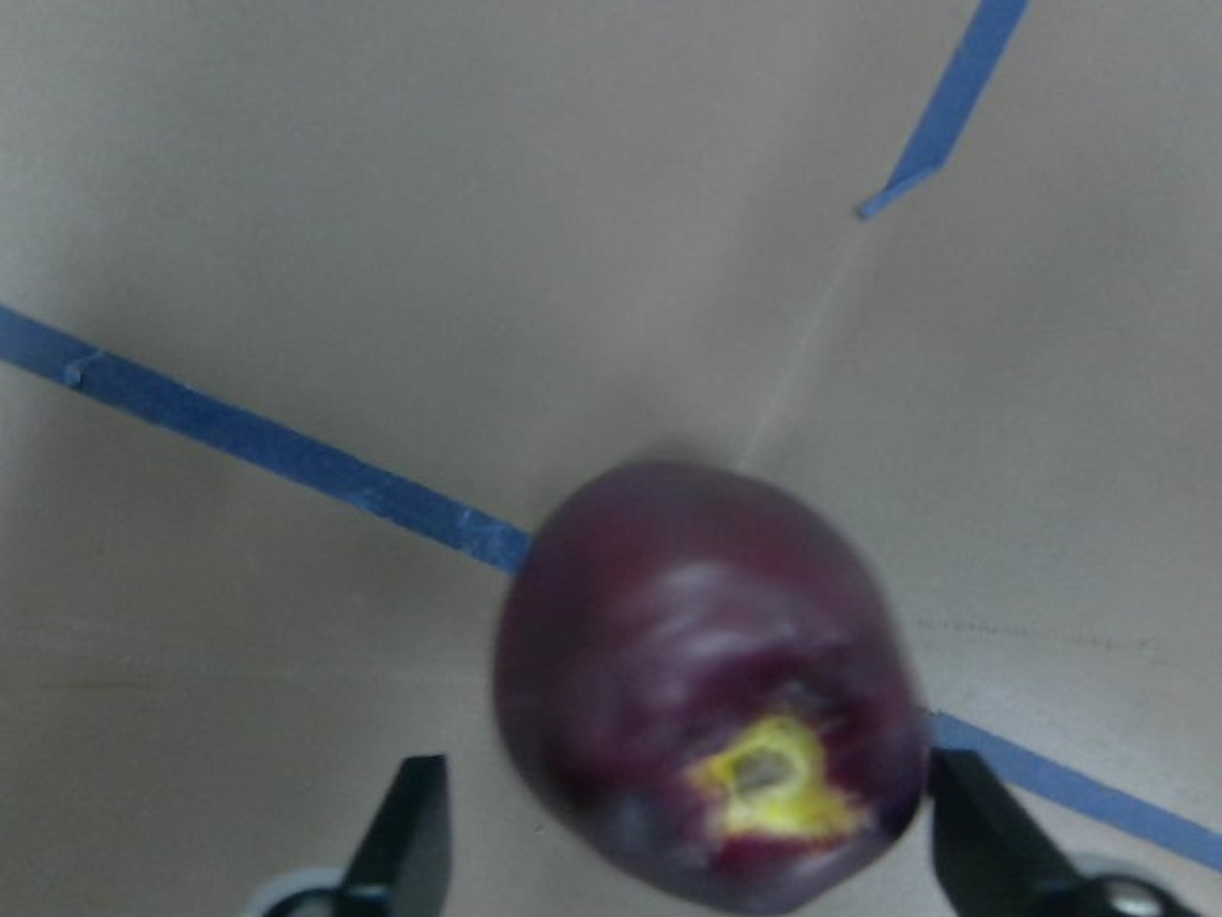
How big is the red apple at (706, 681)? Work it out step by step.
Actual span ≈ 9.0 cm
Edge pixels: (534, 539), (895, 837)
Apparent span = √((895 - 534)² + (837 - 539)²) = 468 px
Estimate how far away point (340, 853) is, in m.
0.201
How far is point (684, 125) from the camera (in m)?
0.184
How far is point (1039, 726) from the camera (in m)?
0.224
